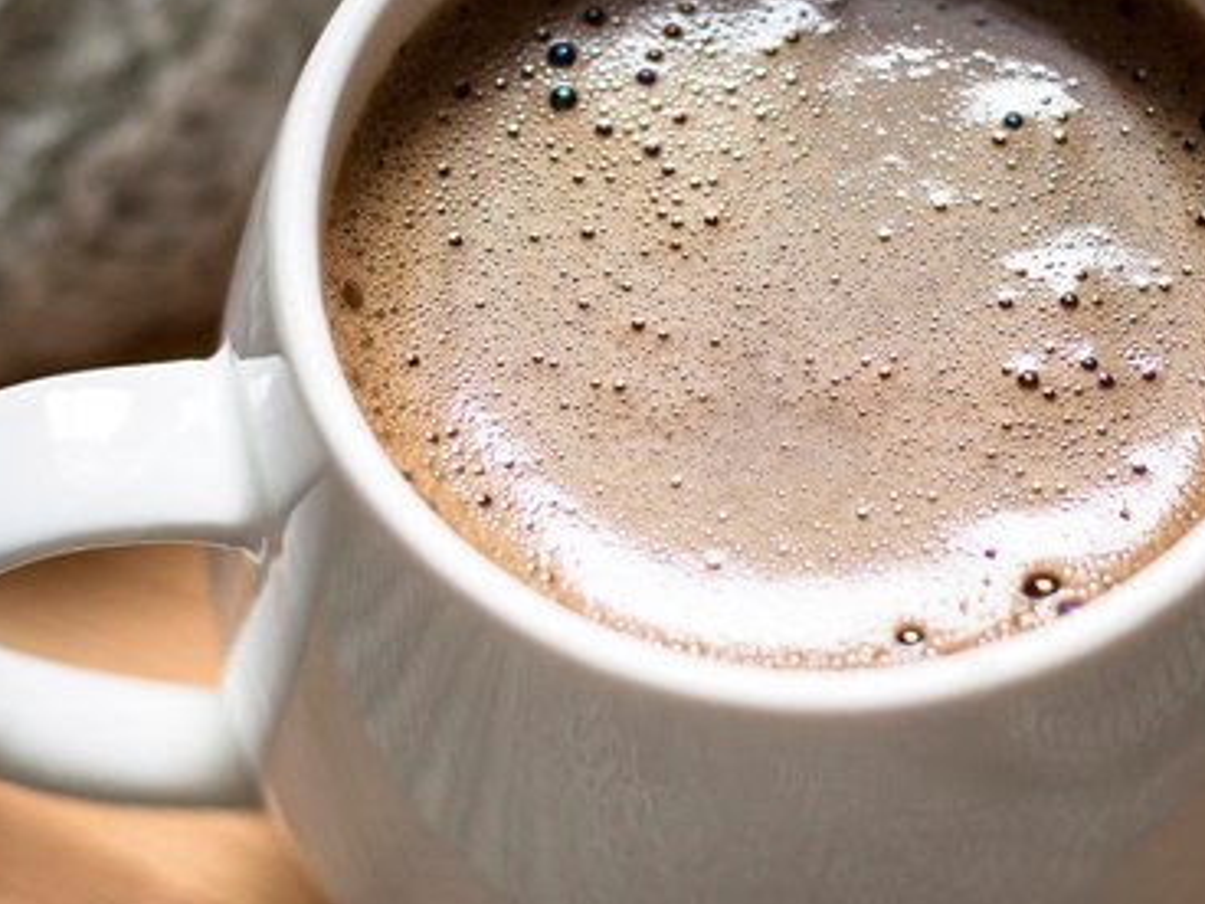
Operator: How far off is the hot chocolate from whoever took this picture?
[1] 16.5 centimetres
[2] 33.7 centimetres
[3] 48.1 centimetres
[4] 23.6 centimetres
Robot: [2] 33.7 centimetres
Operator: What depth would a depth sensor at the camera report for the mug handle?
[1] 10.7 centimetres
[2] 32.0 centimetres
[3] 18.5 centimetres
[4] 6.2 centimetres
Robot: [2] 32.0 centimetres
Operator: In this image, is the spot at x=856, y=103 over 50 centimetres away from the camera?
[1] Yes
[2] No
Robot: [2] No
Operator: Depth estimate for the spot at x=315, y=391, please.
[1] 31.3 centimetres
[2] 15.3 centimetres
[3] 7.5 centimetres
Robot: [1] 31.3 centimetres
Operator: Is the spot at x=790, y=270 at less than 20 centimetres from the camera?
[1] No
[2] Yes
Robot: [1] No
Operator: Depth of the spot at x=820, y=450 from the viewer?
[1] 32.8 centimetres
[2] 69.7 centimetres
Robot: [1] 32.8 centimetres
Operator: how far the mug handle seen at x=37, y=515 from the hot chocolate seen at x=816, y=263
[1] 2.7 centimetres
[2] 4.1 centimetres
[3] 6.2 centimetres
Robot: [3] 6.2 centimetres
